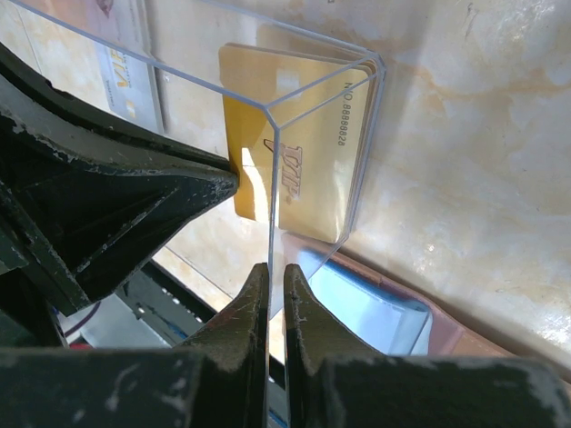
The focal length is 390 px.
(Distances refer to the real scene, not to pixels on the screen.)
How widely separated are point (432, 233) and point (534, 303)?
4.5cm

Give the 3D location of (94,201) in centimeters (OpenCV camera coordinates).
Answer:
(-6.3, -0.4, 13.1)

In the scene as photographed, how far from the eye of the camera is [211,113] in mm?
216

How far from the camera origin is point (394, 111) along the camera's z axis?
14.6 centimetres

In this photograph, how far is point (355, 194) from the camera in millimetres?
177

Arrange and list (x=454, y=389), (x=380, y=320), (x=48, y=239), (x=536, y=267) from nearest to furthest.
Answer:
(x=454, y=389), (x=48, y=239), (x=536, y=267), (x=380, y=320)

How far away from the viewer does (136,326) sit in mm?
555

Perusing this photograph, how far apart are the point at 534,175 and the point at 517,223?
0.76 inches

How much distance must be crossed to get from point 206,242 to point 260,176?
0.463 feet

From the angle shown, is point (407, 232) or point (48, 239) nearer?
point (48, 239)

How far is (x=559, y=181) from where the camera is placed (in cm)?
12.1

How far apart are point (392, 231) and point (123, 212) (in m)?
0.112

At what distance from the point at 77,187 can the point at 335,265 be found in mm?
126

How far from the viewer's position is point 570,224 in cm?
12.5

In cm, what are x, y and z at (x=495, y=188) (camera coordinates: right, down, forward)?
(7.3, -0.9, 13.6)

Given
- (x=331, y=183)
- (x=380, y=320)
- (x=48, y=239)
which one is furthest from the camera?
(x=380, y=320)

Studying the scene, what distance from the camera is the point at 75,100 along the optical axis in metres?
0.129

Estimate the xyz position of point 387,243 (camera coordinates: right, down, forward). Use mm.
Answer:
(47, 13, 181)

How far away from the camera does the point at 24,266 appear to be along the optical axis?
0.102 metres

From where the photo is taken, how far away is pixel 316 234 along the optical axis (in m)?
0.190

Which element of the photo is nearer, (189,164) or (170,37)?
(189,164)

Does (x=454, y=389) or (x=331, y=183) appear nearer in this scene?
(x=454, y=389)

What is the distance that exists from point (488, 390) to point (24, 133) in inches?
3.87
